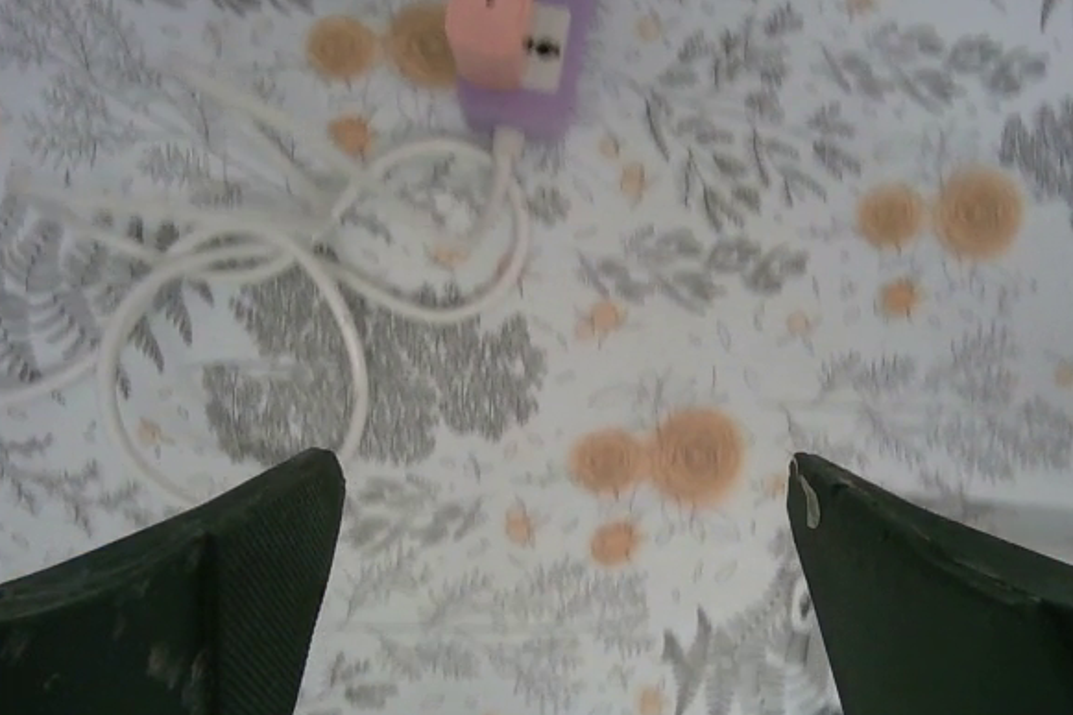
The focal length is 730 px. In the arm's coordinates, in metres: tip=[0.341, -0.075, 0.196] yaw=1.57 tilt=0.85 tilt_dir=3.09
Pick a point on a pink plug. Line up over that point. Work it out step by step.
Pink plug: pixel (492, 6)
Where the gripper would land: (543, 408)
Error right in the picture ≈ -0.018 m
Error up in the picture ≈ 0.146 m
Picture right, in the arm's axes = (cos(yaw), sin(yaw)) = (cos(1.57), sin(1.57)) = (0.001, 1.000)
Picture up, in the arm's axes = (-sin(yaw), cos(yaw)) = (-1.000, 0.001)
Move = error right * picture right + error up * picture up = -0.018 * (0.001, 1.000) + 0.146 * (-1.000, 0.001) = (-0.146, -0.018) m
New position = tip + move = (0.341, -0.075) + (-0.146, -0.018) = (0.195, -0.093) m
Length of the move = sqrt((-0.146)^2 + (-0.018)^2) = 0.147 m
Already lined up (within 0.02 m)? 0.147 >= 0.02, so no
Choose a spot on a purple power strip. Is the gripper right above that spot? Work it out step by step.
Purple power strip: pixel (529, 95)
Where the gripper would land: (543, 408)
Error right in the picture ≈ -0.006 m
Error up in the picture ≈ 0.130 m
Picture right, in the arm's axes = (cos(yaw), sin(yaw)) = (cos(1.57), sin(1.57)) = (0.001, 1.000)
Picture up, in the arm's axes = (-sin(yaw), cos(yaw)) = (-1.000, 0.001)
Move = error right * picture right + error up * picture up = -0.006 * (0.001, 1.000) + 0.130 * (-1.000, 0.001) = (-0.130, -0.006) m
New position = tip + move = (0.341, -0.075) + (-0.130, -0.006) = (0.211, -0.081) m
Length of the move = sqrt((-0.130)^2 + (-0.006)^2) = 0.130 m
Lined up (within 0.02 m)? 0.130 >= 0.02, so no
